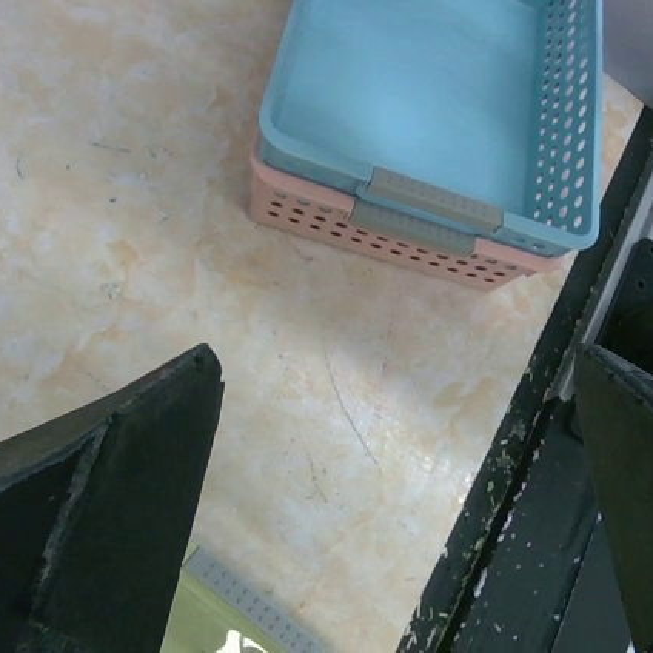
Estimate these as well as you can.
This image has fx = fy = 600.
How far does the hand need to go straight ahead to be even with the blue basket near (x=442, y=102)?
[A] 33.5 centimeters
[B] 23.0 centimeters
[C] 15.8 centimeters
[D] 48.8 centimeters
[A] 33.5 centimeters
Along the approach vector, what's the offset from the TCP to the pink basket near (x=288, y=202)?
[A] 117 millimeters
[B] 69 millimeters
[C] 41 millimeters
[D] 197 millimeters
[D] 197 millimeters
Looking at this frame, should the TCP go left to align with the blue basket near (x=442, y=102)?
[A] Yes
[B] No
[B] No
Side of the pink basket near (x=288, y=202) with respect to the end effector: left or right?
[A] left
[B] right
[A] left
